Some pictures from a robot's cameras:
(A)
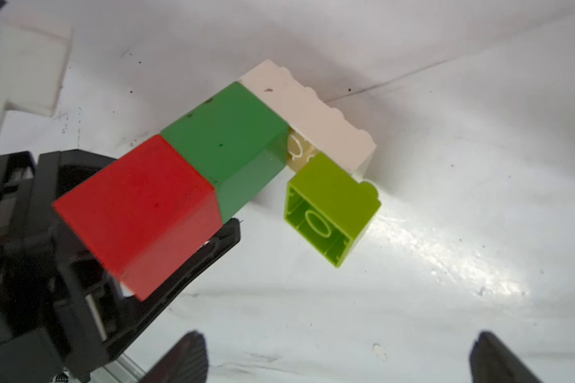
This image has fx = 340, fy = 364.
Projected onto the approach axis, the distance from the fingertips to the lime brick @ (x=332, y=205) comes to 44 mm.
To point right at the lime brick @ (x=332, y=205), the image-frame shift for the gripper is up.
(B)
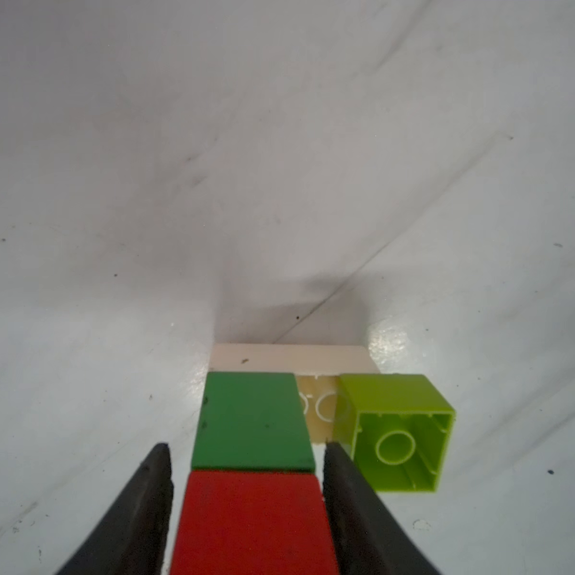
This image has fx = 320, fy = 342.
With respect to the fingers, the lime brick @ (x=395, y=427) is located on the right.
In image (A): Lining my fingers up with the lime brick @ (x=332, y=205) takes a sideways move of 3 mm left.
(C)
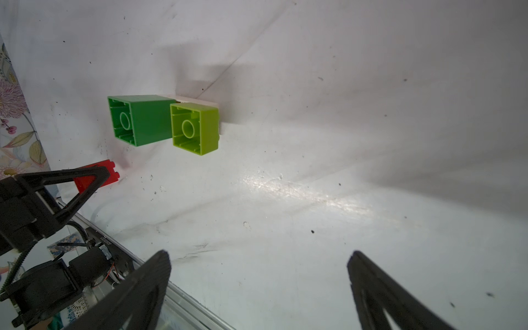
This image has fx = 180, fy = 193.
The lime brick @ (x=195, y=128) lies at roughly 136 mm from the camera.
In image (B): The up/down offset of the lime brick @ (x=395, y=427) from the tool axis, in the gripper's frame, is 6 mm up.
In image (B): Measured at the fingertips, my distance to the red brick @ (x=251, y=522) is 30 mm.
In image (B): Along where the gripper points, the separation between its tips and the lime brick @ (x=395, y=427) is 7 mm.
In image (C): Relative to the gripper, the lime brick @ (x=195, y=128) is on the left.
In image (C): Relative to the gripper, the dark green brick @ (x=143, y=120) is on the left.
